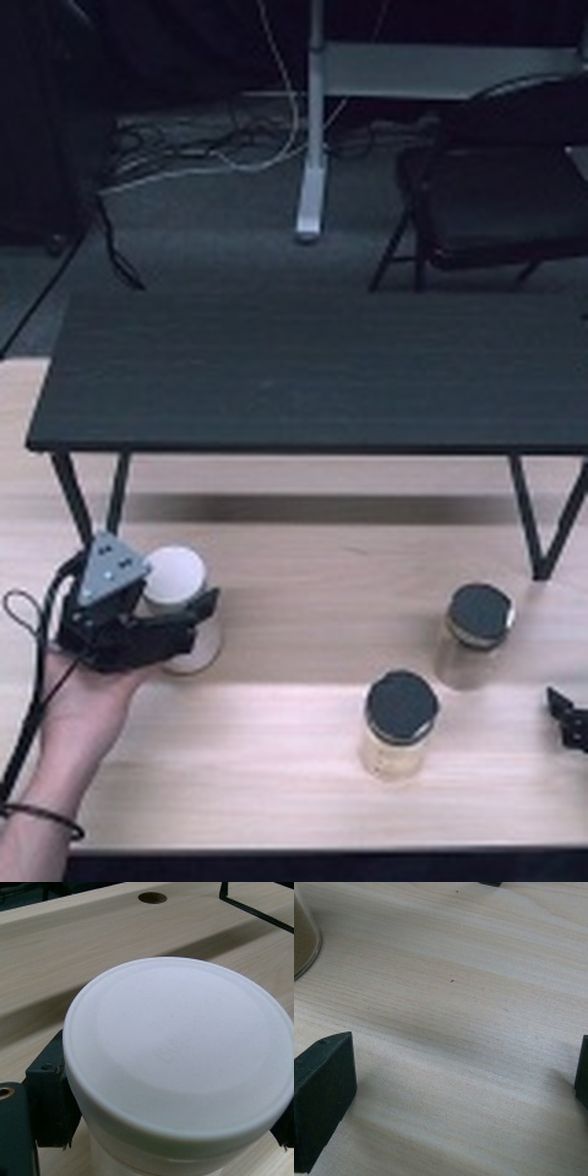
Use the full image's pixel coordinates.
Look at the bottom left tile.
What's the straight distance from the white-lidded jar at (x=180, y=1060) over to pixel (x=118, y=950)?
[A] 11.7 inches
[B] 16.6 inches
A
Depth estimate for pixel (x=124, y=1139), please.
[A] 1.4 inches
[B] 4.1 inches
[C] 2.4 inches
C
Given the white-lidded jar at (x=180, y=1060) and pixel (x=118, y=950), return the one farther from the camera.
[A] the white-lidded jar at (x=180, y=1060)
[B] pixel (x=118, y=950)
B
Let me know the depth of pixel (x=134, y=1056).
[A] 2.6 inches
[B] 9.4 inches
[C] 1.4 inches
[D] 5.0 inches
A
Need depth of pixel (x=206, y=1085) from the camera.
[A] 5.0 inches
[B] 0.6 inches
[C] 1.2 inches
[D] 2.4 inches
D
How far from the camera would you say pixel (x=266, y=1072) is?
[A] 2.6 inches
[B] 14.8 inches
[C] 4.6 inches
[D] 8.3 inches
A
